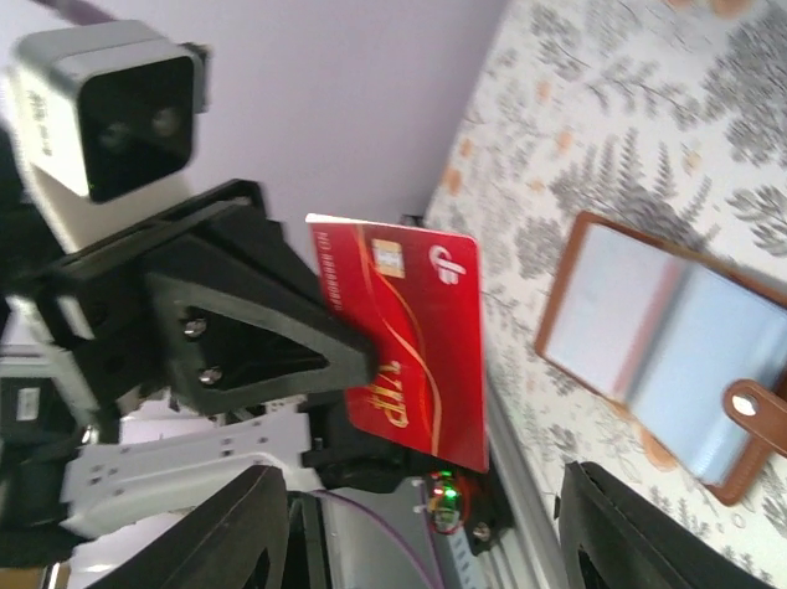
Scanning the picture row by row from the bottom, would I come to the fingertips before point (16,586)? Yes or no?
No

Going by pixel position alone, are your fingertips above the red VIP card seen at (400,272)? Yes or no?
No

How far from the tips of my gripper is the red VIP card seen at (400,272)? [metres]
0.066

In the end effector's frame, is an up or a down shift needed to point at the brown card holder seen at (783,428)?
down

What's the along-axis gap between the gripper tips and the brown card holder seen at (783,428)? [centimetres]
11.4

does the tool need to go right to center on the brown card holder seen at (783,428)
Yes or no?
Yes

